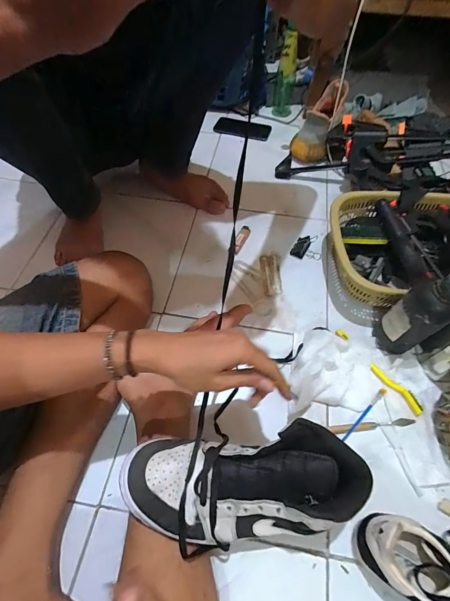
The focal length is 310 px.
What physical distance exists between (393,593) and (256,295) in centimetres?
44.7

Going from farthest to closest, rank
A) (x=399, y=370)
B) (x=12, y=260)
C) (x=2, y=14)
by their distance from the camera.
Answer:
(x=12, y=260) → (x=399, y=370) → (x=2, y=14)

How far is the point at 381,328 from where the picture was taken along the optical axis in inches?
21.21

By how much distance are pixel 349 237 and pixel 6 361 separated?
0.551 m

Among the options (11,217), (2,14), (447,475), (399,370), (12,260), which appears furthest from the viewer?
(11,217)

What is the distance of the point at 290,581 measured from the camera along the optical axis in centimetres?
37.3

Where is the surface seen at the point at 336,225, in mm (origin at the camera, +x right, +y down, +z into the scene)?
(204, -137, 570)

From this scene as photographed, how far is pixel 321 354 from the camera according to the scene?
0.490 metres

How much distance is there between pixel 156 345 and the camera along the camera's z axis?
0.308m

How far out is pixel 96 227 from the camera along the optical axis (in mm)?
616

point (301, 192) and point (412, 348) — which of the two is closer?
point (412, 348)

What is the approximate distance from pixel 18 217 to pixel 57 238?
0.156m

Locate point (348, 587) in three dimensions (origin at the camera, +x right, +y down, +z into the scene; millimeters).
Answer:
(148, 342, 372)

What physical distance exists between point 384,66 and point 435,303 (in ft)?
3.487

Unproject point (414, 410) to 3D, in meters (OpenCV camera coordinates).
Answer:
(0.290, 0.168, 0.477)

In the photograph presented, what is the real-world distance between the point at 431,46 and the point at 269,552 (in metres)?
1.424

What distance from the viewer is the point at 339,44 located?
76.0 cm

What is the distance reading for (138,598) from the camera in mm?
233

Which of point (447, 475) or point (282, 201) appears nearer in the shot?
point (447, 475)

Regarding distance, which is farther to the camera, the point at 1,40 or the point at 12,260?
the point at 12,260

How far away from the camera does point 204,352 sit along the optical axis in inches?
12.01

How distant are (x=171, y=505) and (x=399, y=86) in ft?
4.703

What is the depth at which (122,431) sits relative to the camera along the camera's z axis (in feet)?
1.527
